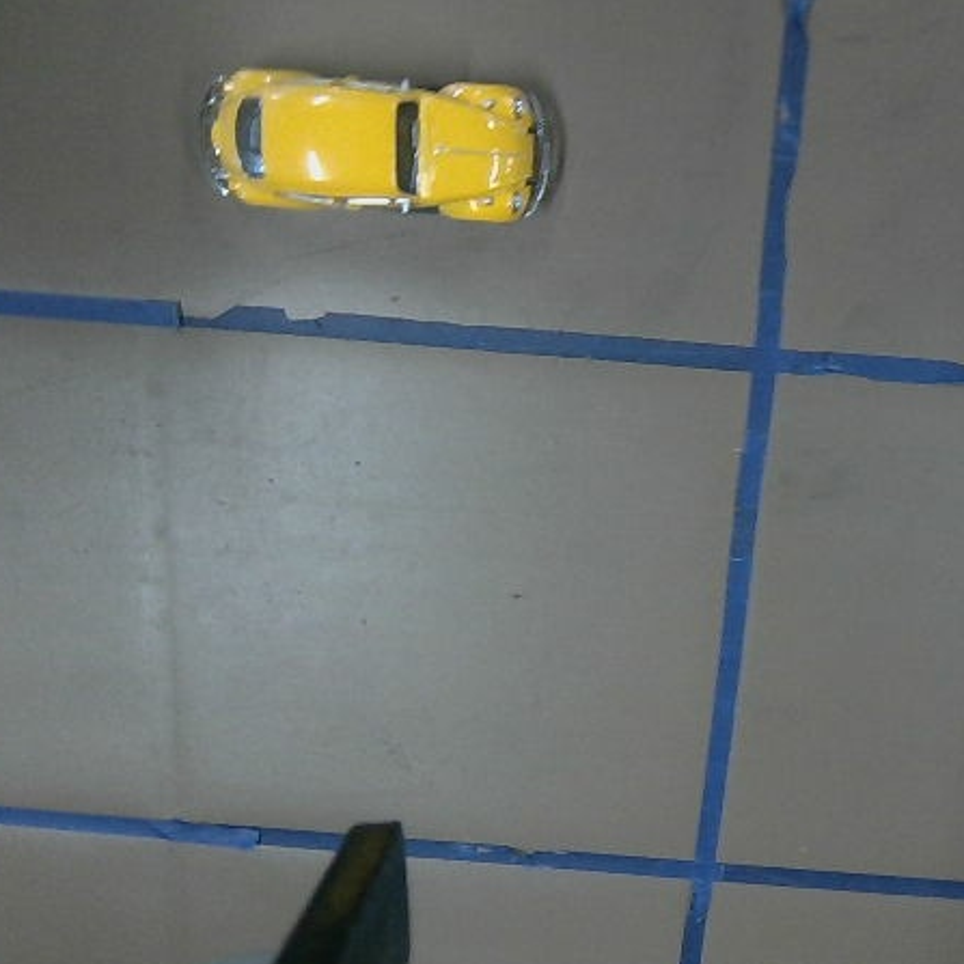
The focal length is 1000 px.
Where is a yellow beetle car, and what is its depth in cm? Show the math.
Pixel: (292, 139)
Edges: (204, 134), (550, 157)
Apparent size = sqrt((550 - 204)^2 + (157 - 134)^2) = 347 px
Physical size: about 12.3 cm
Distance from the camera = focal length * physical size / apparent size = 1000 * 12.3 / 347 = 35.4 cm
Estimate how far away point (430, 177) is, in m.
0.351
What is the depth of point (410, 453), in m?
0.412
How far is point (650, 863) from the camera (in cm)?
46.6
